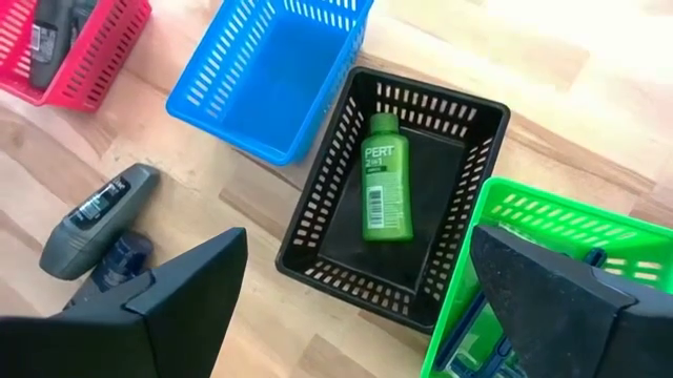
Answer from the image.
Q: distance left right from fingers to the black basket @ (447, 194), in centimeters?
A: right by 7.6 cm
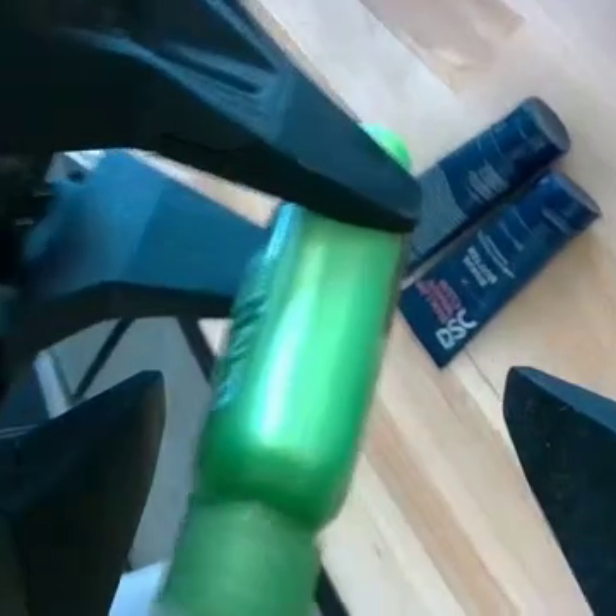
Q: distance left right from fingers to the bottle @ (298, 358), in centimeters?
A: left by 1.1 cm
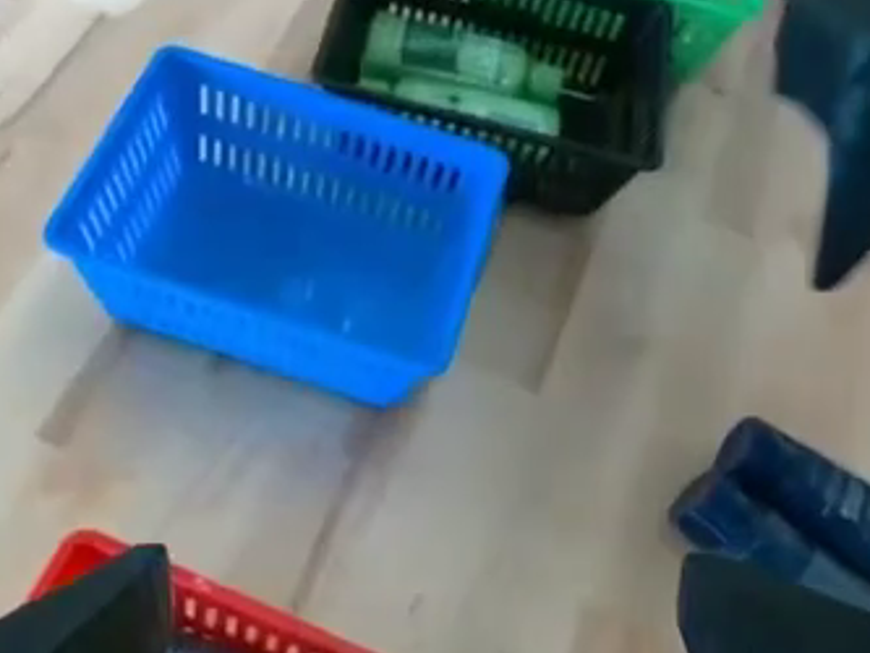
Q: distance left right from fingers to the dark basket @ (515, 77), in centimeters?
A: right by 6.9 cm
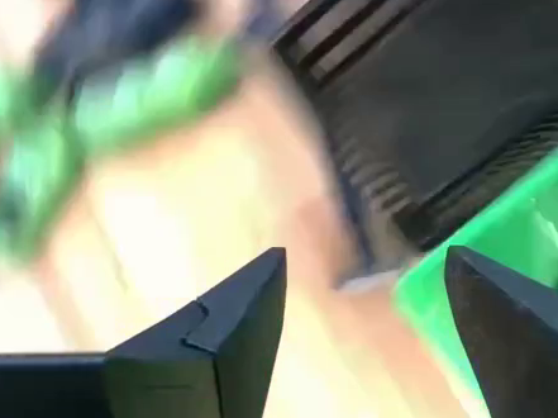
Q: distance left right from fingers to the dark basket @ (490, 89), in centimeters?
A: right by 6.5 cm
